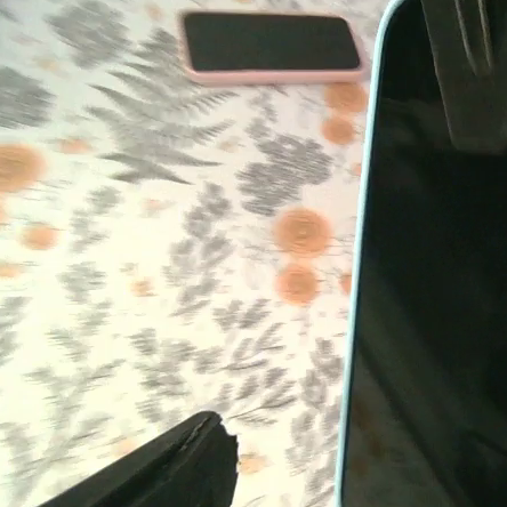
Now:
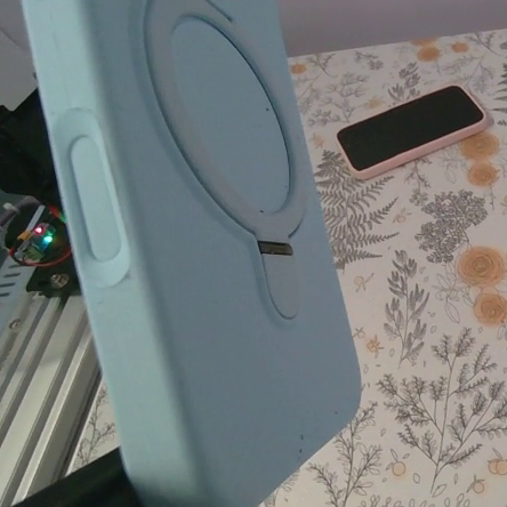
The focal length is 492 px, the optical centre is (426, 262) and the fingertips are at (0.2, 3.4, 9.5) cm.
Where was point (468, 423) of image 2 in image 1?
[230, 407]
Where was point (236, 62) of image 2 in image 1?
out of view
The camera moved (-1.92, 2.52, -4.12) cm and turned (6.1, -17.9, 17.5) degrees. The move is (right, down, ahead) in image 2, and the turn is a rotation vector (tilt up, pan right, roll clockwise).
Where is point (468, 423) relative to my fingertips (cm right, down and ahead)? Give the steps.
In image 1: (230, 407)
Lens distortion: small
Without the rotation = (230, 407) rotated by (-6.1, 17.9, -17.5) degrees = (445, 485)
Disparity in y = 485 - 423 = 62 px
Pixels from centre = 485 - 262 = 223 px
Depth = (focal length * move down - pixels from centre * move ahead) / disparity = (492 * 2.52 - 223 * (-4.12)) / 62 = (1239.84 - (-918.76)) / 62 = 2158.6 / 62 = 34.8 cm
Right of the camera = (x - centre x) * depth / focal length = (468 - 426) * 34.8 / 492 = 3.0 cm
Down from the camera = (y - centre y) * depth / focal length = (423 - 262) * 34.8 / 492 = 11.4 cm
Offset = (right, down, depth) - fingertips = (3.0, 11.4, 34.8) - (0.2, 3.4, 9.5) = (2.8, 8.0, 25.3) cm
Between the fingers? no
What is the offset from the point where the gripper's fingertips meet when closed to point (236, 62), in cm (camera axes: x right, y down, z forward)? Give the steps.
In image 1: out of view, so can't triangulate
Depth ≈ 11.4 cm
Right of the camera = (x - centre x) * depth / focal length = (236 - 426) * 11.4 / 492 = -4.4 cm
Down from the camera = (y - centre y) * depth / focal length = (62 - 262) * 11.4 / 492 = -4.6 cm
Offset = (right, down, depth) - fingertips = (-4.4, -4.6, 11.4) - (0.2, 3.4, 9.5) = (-4.6, -8.0, 1.9) cm
Between the fingers? no
